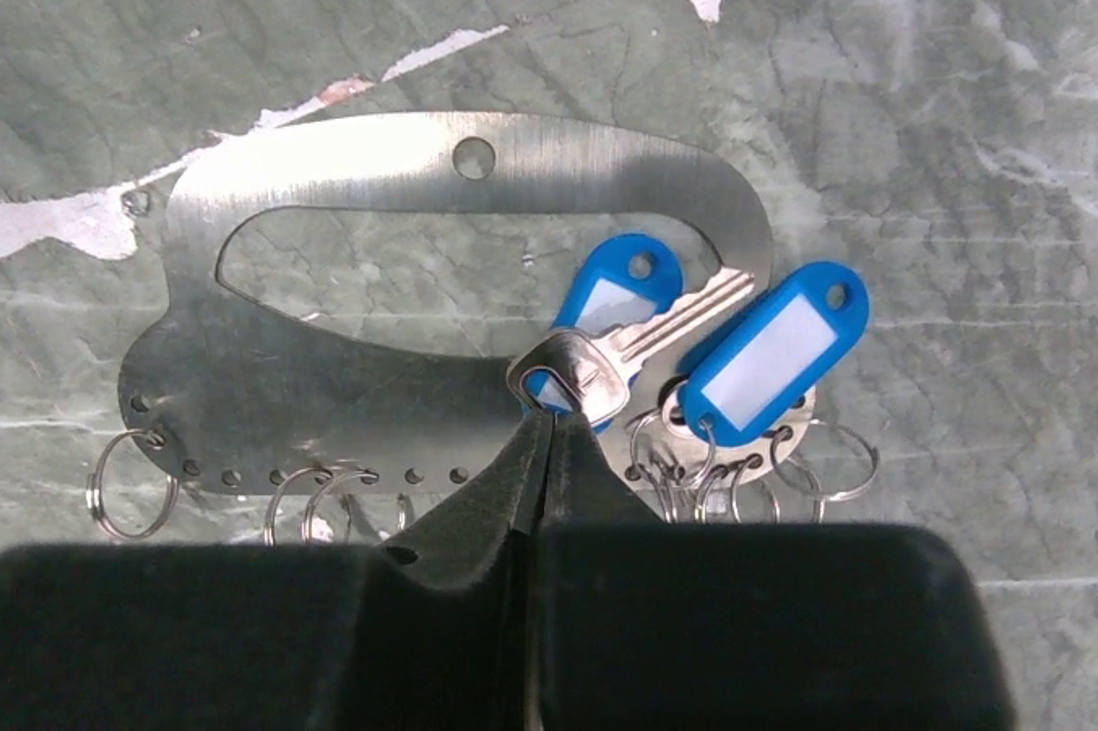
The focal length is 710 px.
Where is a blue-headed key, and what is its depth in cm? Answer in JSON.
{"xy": [587, 371], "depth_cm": 15.0}
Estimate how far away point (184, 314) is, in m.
0.144
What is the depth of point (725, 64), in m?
0.135
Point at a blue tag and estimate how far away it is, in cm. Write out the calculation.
Position in the image: (775, 350)
Opposite edges: (693, 430), (858, 275)
Size in the image = sqrt((858 - 693)^2 + (430 - 275)^2) = 226 px
Real size ≈ 4.8 cm
Distance = focal length * real size / size in the image = 710 * 4.8 / 226 = 15.1 cm
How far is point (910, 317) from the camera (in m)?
0.157
